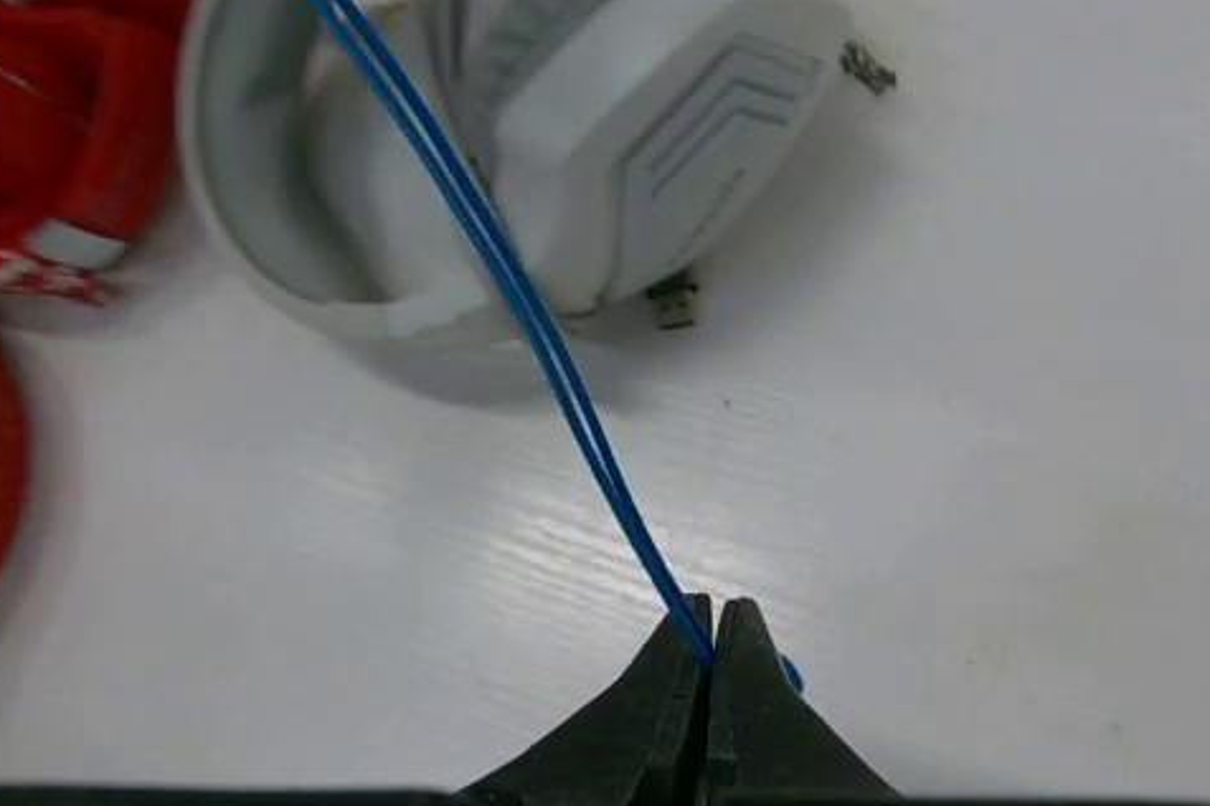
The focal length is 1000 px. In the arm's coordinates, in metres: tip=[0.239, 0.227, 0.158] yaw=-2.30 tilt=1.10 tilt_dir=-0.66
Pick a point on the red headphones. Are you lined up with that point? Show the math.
Red headphones: at (49, 95)
Spot straight below the gripper: (801, 673)
Offset right in the image ~ -0.225 m
Offset up in the image ~ 0.172 m
Image right, in the arm's axes = (cos(yaw), sin(yaw)) = (cos(-2.30), sin(-2.30)) = (-0.666, -0.746)
Image up, in the arm's axes = (-sin(yaw), cos(yaw)) = (0.746, -0.666)
Move = offset right * image right + offset up * image up = -0.225 * (-0.666, -0.746) + 0.172 * (0.746, -0.666) = (0.278, 0.053) m
New position = tip + move = (0.239, 0.227) + (0.278, 0.053) = (0.517, 0.280) m
Distance to move = sqrt(0.278**2 + 0.053**2) = 0.283 m
Lined up (within 0.02 m)? 0.283 >= 0.02, so no
